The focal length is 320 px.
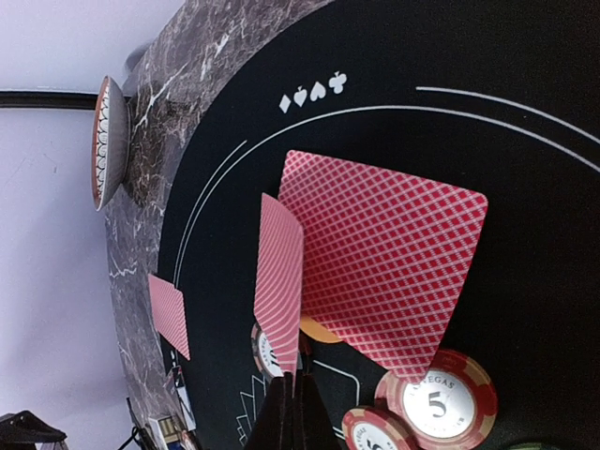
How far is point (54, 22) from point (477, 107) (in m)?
0.471

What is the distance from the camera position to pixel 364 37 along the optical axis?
4.15 inches

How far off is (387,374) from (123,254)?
0.464 metres

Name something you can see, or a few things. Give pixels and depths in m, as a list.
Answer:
- flat card (384, 272): 0.099 m
- chips (432, 402): 0.085 m

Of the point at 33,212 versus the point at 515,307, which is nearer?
the point at 515,307

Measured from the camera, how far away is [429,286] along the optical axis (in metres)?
0.087

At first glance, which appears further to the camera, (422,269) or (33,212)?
(33,212)

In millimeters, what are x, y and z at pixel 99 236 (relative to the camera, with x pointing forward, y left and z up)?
(620, 421, -24)

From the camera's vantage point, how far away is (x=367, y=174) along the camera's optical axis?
10.6 cm

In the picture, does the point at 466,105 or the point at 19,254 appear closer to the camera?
the point at 466,105

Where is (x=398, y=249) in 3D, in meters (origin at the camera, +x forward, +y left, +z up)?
(0.095, -0.033, -0.007)

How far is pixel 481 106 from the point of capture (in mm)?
77

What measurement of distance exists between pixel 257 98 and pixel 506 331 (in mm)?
151

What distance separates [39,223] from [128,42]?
1.387 ft

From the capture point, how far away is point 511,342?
73 mm

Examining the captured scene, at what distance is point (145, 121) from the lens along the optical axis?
0.331 metres

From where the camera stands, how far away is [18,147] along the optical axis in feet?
1.610

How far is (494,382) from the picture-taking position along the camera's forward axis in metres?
0.075
